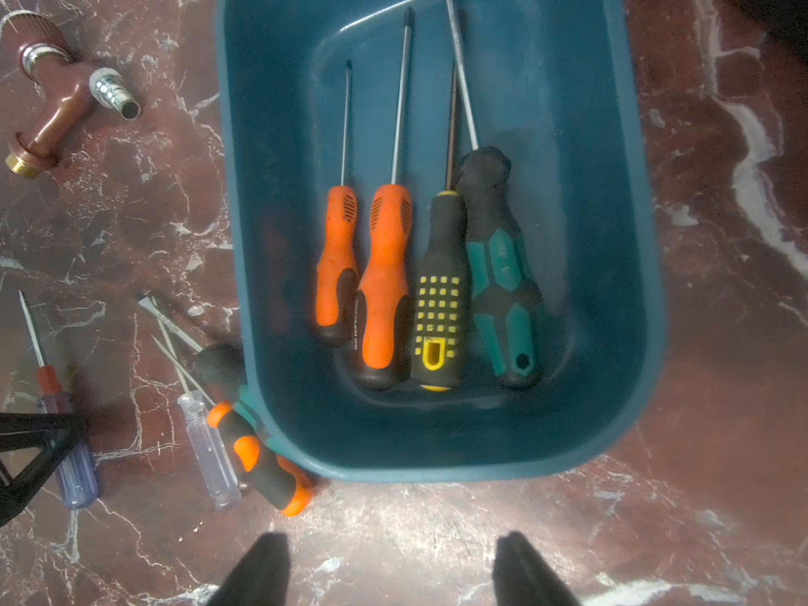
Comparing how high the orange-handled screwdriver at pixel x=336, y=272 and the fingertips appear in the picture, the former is higher.
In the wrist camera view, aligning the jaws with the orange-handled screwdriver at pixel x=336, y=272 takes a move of 0.031 m to the left and 0.024 m up.
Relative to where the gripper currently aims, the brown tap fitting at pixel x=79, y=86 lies 0.226 m to the left and 0.115 m up.
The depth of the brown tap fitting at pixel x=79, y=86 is 0.273 m.
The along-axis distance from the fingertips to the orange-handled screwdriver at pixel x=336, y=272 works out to 0.137 m.
